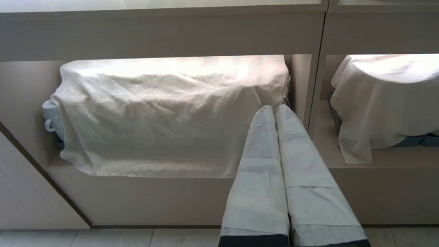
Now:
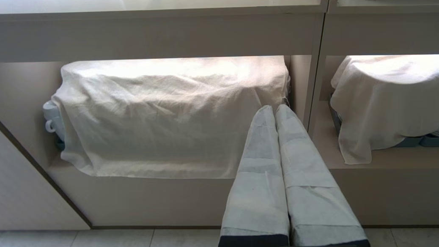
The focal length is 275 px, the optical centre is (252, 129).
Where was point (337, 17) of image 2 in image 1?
[338, 16]
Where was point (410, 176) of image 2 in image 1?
[411, 175]
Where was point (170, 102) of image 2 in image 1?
[169, 101]
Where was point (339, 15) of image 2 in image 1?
[340, 14]
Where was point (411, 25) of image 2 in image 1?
[412, 24]
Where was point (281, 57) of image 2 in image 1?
[281, 56]
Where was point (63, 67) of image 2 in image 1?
[62, 66]
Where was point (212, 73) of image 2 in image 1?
[212, 72]
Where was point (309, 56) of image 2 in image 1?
[309, 56]
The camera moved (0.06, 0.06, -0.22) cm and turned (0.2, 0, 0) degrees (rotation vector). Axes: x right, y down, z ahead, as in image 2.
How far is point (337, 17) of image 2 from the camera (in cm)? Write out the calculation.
Match in image 1: (338, 16)
Lens distortion: small
Without the rotation = (338, 16) rotated by (-0.2, 0, 0) degrees = (338, 17)
Parallax in x = 338 - 337 = 1 px, too small to triangulate
Depth ≈ 53.0 cm
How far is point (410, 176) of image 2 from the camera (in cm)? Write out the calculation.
Match in image 1: (411, 175)
Lens distortion: small
Without the rotation = (411, 175) rotated by (-0.2, 0, 0) degrees = (411, 176)
Parallax in x = 411 - 410 = 1 px, too small to triangulate
Depth ≈ 88.4 cm
